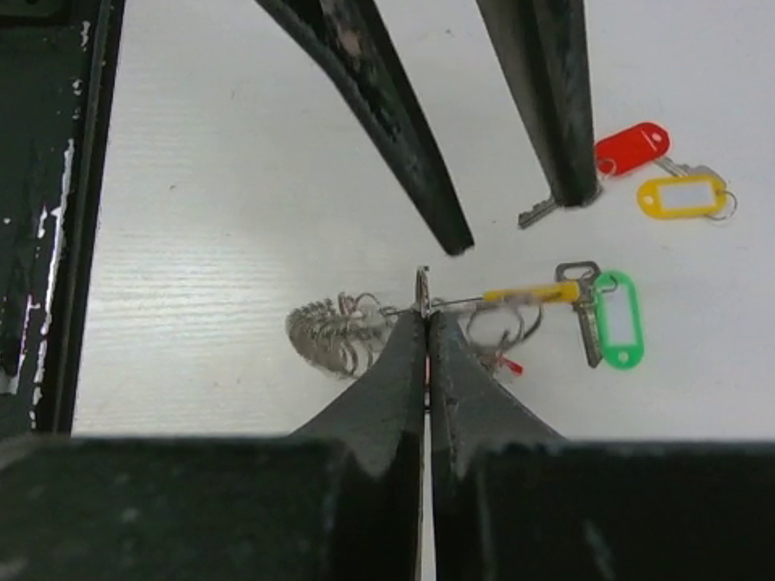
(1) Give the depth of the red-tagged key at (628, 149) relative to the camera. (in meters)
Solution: around 0.339 meters
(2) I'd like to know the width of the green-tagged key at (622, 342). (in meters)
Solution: around 0.022 meters
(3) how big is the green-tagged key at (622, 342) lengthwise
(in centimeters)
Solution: around 4.8 centimeters
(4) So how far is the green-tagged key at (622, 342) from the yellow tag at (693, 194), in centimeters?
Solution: around 9.3 centimeters
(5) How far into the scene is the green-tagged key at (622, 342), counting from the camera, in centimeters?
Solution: around 30.6 centimeters
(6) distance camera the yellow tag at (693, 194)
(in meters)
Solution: around 0.336 meters
